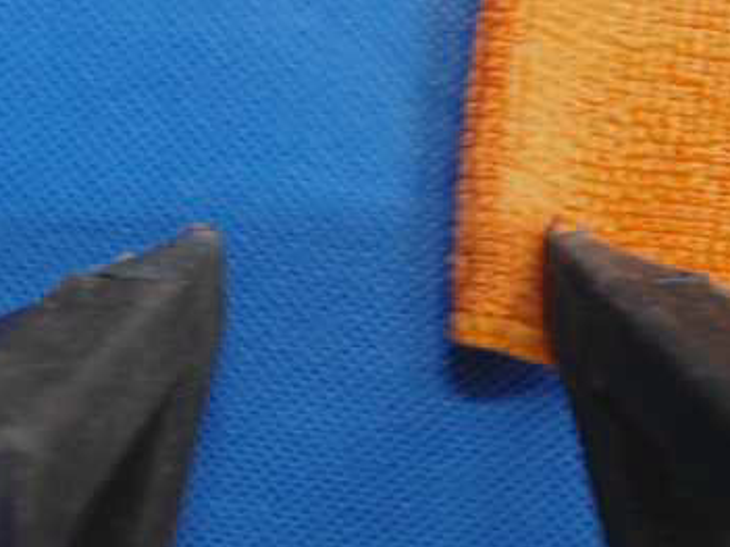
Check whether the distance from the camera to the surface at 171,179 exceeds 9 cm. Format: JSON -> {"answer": true}
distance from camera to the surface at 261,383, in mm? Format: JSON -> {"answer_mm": 166}
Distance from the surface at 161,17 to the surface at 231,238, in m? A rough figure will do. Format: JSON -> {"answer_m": 0.03}
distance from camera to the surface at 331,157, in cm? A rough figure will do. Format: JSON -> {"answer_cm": 17}
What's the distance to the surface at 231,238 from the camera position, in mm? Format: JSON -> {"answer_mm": 167}
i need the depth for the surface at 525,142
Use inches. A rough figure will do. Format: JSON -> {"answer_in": 7}
